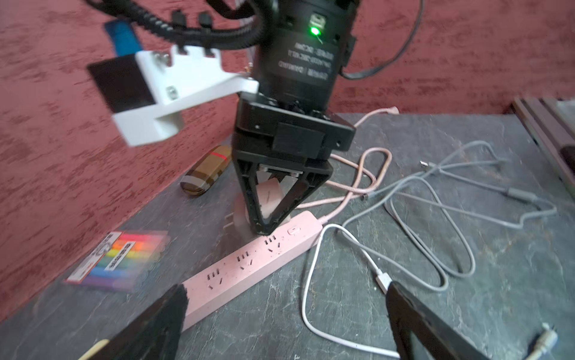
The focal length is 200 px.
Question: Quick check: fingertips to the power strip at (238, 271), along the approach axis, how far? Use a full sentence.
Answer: The power strip at (238, 271) lies ahead of the gripper tips, along the gripper axis, by 11.9 cm.

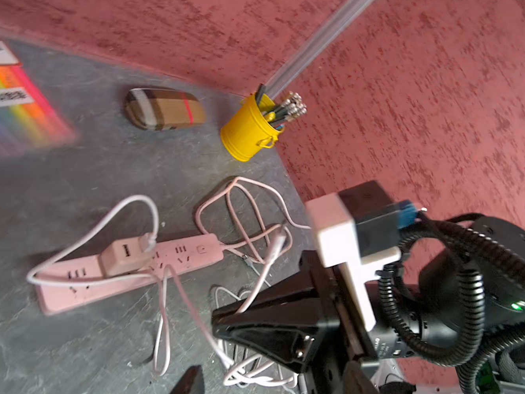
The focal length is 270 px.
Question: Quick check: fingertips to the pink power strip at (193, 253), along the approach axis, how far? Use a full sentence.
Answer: The pink power strip at (193, 253) lies ahead of the gripper tips, along the gripper axis, by 27.0 cm.

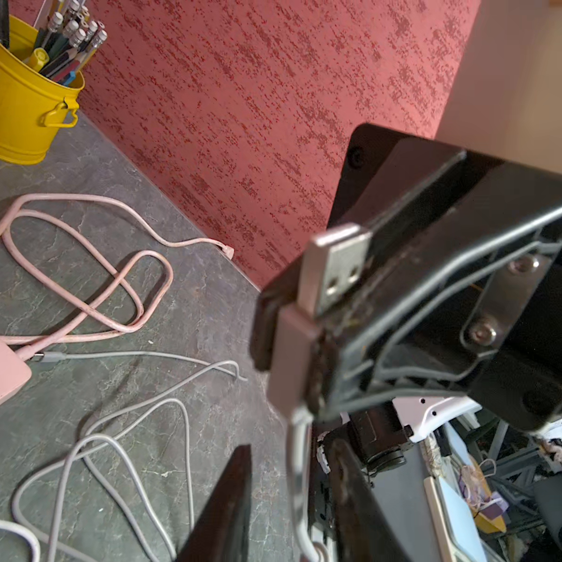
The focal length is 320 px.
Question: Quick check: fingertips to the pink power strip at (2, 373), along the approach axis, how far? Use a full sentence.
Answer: The pink power strip at (2, 373) lies ahead of the gripper tips, along the gripper axis, by 12.0 cm.

